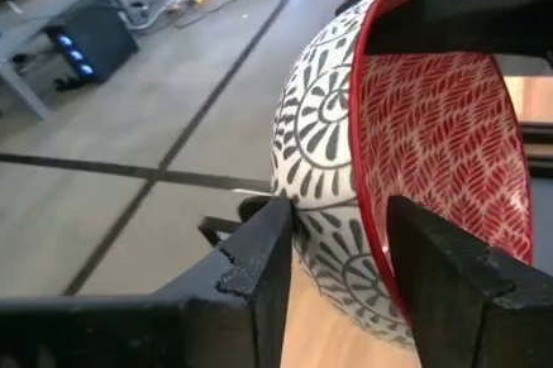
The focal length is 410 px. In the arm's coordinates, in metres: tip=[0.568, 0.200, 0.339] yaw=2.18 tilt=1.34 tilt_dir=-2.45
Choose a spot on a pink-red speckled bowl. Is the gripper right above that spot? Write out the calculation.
Pink-red speckled bowl: pixel (414, 166)
Spot straight below the gripper: (341, 215)
Gap right in the picture ~ 0.025 m
Gap up in the picture ~ 0.048 m
Picture right, in the arm's axes = (cos(yaw), sin(yaw)) = (cos(2.18), sin(2.18)) = (-0.572, 0.820)
Picture up, in the arm's axes = (-sin(yaw), cos(yaw)) = (-0.820, -0.572)
Move = gap right * picture right + gap up * picture up = 0.025 * (-0.572, 0.820) + 0.048 * (-0.820, -0.572) = (-0.054, -0.007) m
Goal = tip + move = (0.568, 0.200) + (-0.054, -0.007) = (0.514, 0.193) m
Distance to move = sqrt((-0.054)**2 + (-0.007)**2) = 0.054 m
Lined up (within 0.02 m)? 0.054 >= 0.02, so no
